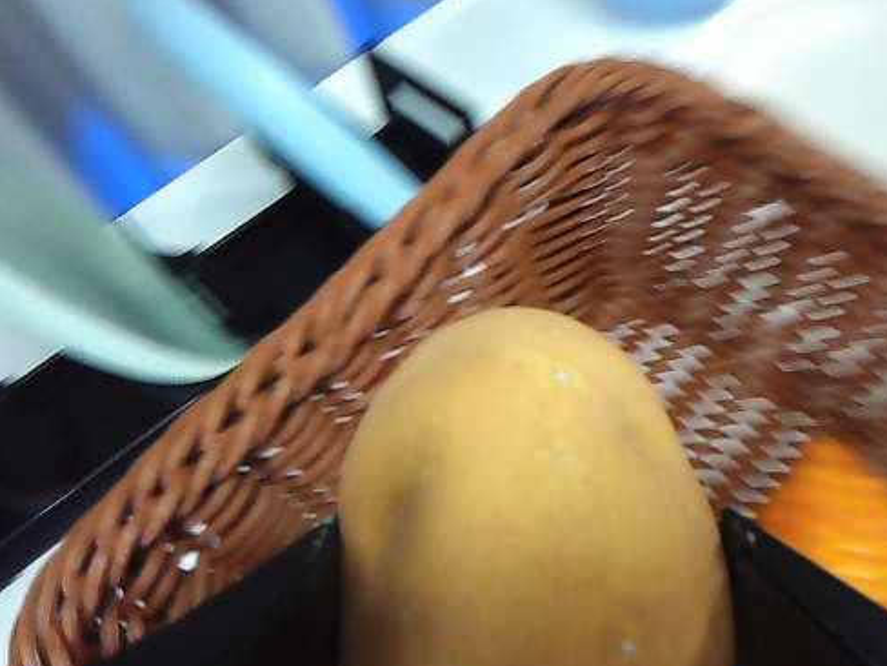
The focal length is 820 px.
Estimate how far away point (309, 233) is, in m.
0.541
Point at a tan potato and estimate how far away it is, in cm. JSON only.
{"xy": [528, 565], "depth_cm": 9.9}
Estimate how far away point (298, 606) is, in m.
0.105
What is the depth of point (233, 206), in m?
0.604
